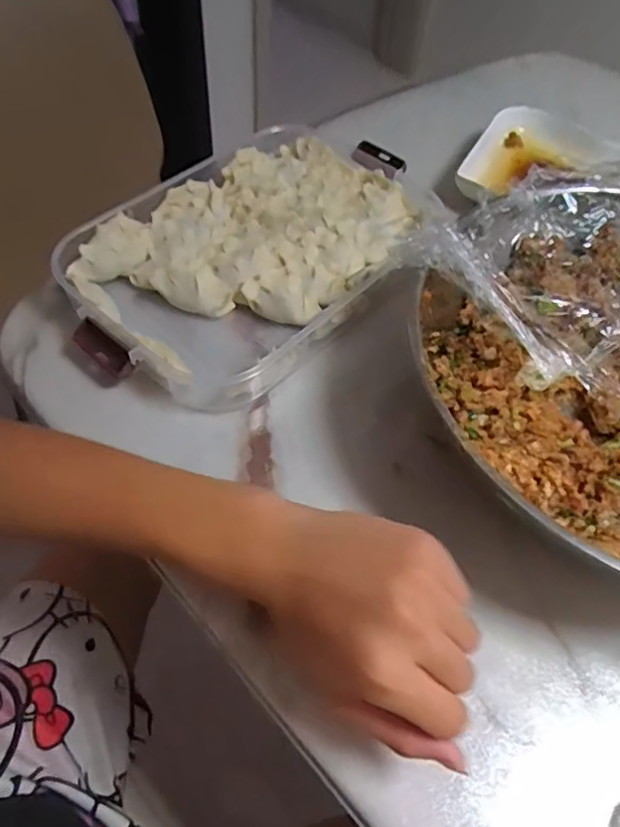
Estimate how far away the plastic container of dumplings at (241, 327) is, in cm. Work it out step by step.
Edge pixels: (52, 269), (317, 133)
Actual size ~ 26.2 cm
Apparent size = sqrt((317 - 52)**2 + (269 - 133)**2) = 298 px
Focal length ~ 580 px
Distance = focal length * actual size / apparent size = 580 * 26.2 / 298 = 51.0 cm
